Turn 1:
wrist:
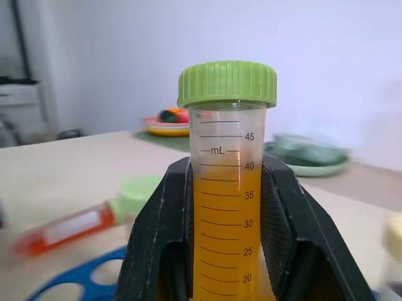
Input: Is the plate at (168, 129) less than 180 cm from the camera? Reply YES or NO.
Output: YES
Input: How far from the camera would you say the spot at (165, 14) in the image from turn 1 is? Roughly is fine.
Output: 84 cm.
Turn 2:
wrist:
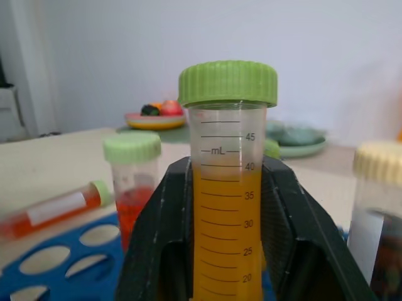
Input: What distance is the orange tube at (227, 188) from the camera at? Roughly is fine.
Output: I'd estimate 8 cm.
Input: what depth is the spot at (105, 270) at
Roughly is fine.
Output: Its depth is about 15 cm.
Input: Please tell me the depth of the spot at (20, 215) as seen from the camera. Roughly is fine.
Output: Its depth is about 25 cm.
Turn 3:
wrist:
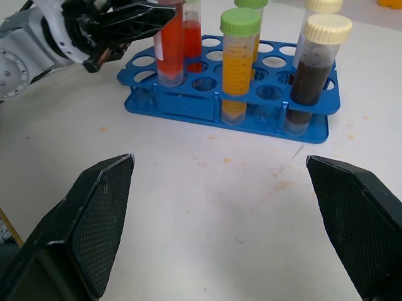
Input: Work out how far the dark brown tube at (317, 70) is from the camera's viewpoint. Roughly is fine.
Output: Its depth is about 21 cm.
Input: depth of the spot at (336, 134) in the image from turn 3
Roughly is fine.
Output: It's 28 cm away.
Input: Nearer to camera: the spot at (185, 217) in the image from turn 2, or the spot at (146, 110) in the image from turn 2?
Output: The nearer one is the spot at (185, 217) in the image from turn 2.
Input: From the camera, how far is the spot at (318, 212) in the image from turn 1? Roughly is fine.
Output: I'd estimate 6 cm.
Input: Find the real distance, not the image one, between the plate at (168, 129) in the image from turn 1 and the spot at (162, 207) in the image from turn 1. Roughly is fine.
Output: I get 69 cm.
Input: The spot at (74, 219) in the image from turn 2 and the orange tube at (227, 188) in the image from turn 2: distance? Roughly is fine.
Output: Straight line: 26 cm.
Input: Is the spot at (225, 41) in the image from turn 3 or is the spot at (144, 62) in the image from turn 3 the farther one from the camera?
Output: The spot at (144, 62) in the image from turn 3 is further.
